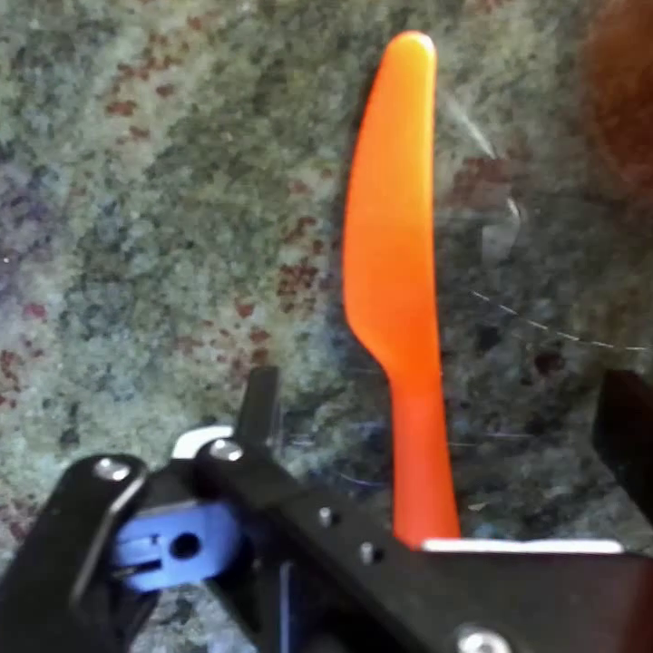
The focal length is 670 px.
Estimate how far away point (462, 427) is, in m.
0.172
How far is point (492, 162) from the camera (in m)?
0.164
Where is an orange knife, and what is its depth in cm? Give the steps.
Location: (391, 287)
Edge pixels: (344, 293), (435, 289)
Size in pixels = sqrt((435 - 344)^2 + (293 - 289)^2) = 91 px
True size: about 2.2 cm
Distance from the camera = focal length * true size / size in pixels = 670 * 2.2 / 91 = 16.2 cm
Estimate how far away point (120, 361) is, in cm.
16.9
